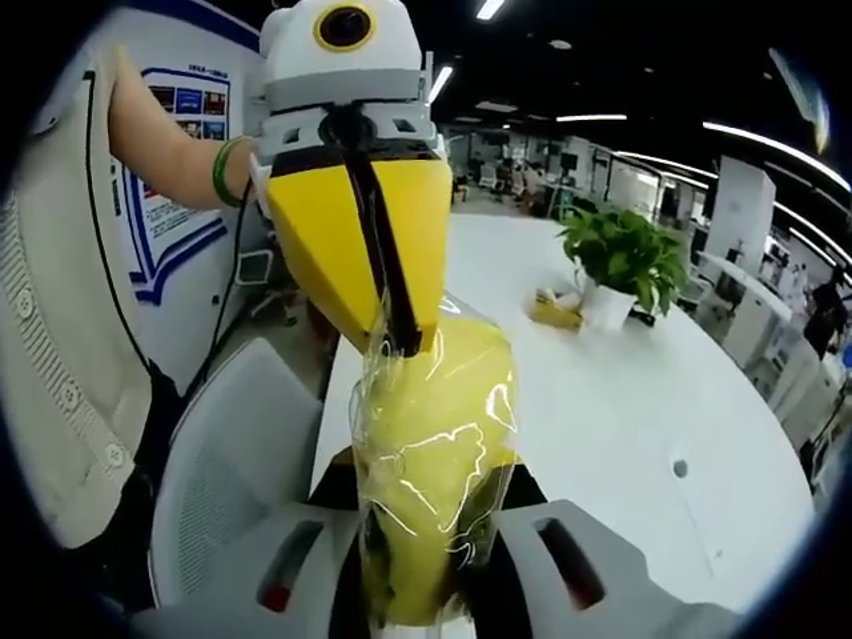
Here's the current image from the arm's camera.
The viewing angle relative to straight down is 56 deg.
